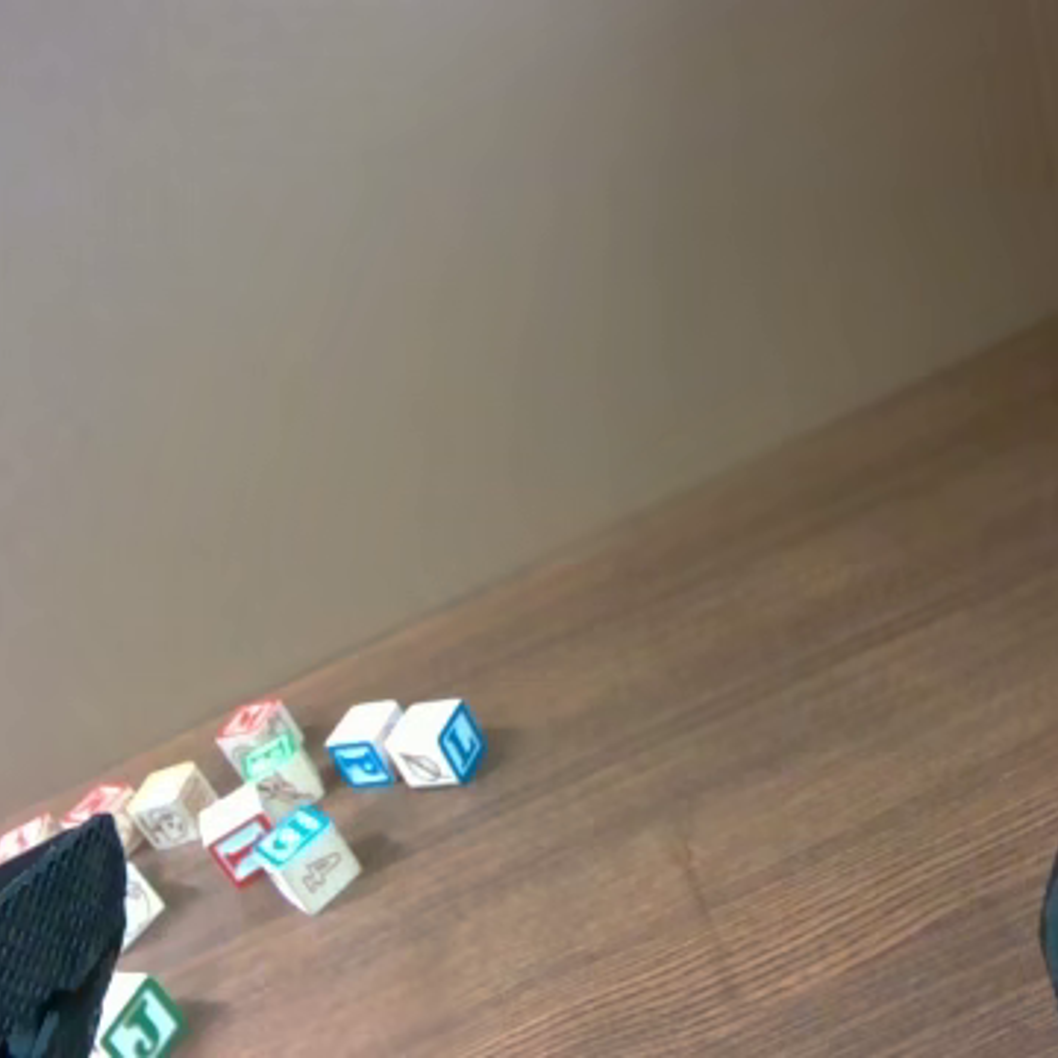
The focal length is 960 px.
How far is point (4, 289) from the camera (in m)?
0.530
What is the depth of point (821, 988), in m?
0.291
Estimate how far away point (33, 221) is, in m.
0.522
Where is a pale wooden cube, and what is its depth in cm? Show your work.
Location: (171, 797)
Endpoints: (153, 773), (192, 838)
Span in pixels = √((192 − 153)² + (838 − 773)²) = 76 px
Real span ≈ 4.2 cm
Depth = focal length × real span / span in pixels = 960 × 4.2 / 76 = 53.1 cm
